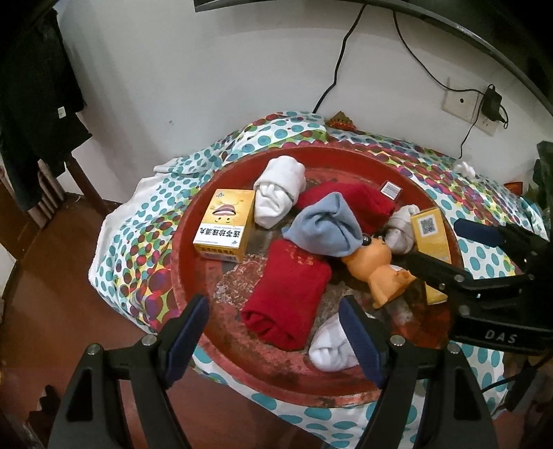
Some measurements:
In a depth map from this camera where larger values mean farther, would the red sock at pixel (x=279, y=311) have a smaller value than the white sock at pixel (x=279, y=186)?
Yes
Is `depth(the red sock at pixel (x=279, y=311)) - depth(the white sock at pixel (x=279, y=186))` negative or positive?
Negative
